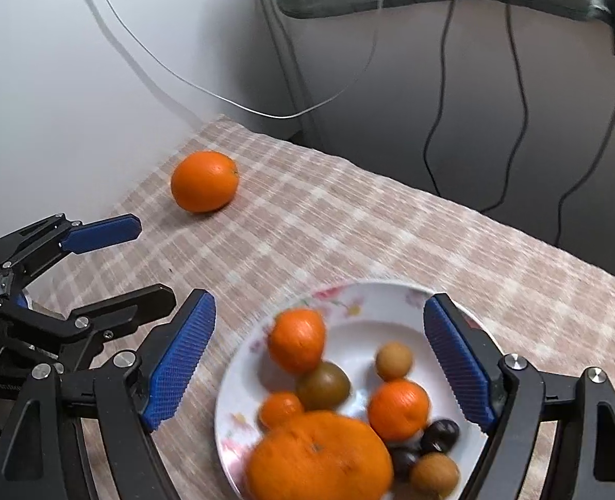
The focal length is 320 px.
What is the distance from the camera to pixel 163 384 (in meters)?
0.073

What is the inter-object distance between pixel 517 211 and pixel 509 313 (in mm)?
221

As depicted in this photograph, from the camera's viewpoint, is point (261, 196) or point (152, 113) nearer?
point (261, 196)

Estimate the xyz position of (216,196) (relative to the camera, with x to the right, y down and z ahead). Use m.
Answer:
(-0.093, -0.053, 0.309)

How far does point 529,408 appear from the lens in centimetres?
5.4

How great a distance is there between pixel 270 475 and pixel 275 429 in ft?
0.103

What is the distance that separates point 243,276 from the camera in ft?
0.902

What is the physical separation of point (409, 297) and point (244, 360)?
0.374 ft

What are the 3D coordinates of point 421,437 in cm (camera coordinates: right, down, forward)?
(6.3, 11.0, 15.1)

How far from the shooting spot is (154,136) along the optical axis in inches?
15.85

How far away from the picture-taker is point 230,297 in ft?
0.872

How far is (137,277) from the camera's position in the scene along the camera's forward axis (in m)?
0.303

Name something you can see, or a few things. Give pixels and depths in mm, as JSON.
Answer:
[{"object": "greenish-brown round fruit", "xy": [323, 385], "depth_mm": 175}]

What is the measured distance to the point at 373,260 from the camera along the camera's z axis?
0.828 ft

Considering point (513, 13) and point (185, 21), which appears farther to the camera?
point (185, 21)

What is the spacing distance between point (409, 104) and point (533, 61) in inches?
7.26

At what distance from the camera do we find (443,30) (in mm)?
252

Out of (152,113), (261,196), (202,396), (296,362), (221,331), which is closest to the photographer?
(296,362)
